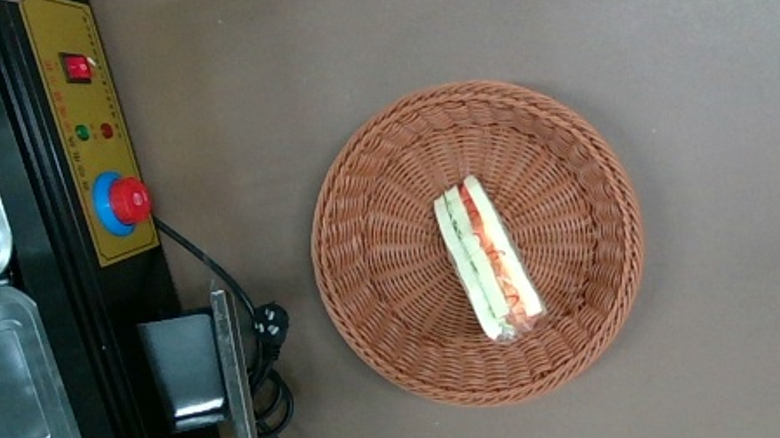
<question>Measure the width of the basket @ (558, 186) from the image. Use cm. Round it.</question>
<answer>29</answer>
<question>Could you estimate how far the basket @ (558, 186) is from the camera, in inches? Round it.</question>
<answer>24</answer>
